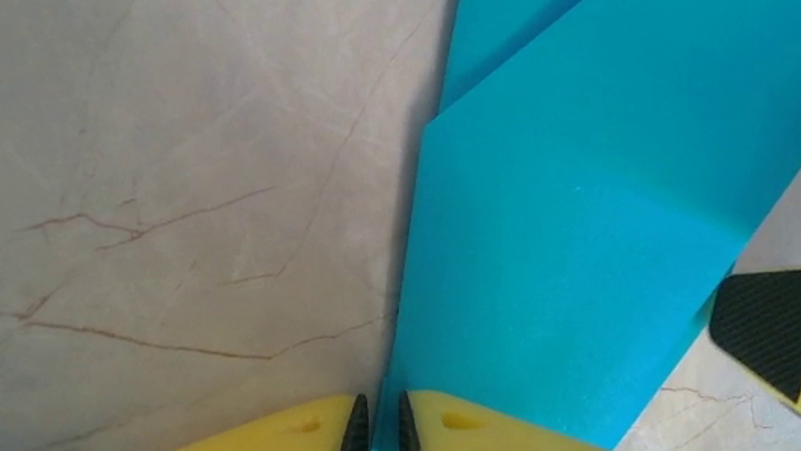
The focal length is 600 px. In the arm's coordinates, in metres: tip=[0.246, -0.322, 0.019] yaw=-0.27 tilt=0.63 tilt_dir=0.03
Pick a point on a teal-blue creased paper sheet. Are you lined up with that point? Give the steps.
Teal-blue creased paper sheet: at (604, 169)
Where the gripper would land if lowered straight down: (374, 415)
Error right in the image ~ 0.047 m
Error up in the image ~ 0.035 m
Image right, in the arm's axes = (cos(yaw), sin(yaw)) = (cos(-0.27), sin(-0.27)) = (0.964, -0.267)
Image up, in the arm's axes = (-sin(yaw), cos(yaw)) = (0.267, 0.964)
Move = error right * image right + error up * image up = 0.047 * (0.964, -0.267) + 0.035 * (0.267, 0.964) = (0.055, 0.021) m
Target = tip + move = (0.246, -0.322) + (0.055, 0.021) = (0.301, -0.301) m
Length of the move = sqrt(0.055**2 + 0.021**2) = 0.059 m
Lined up (within 0.02 m)? 0.059 >= 0.02, so no
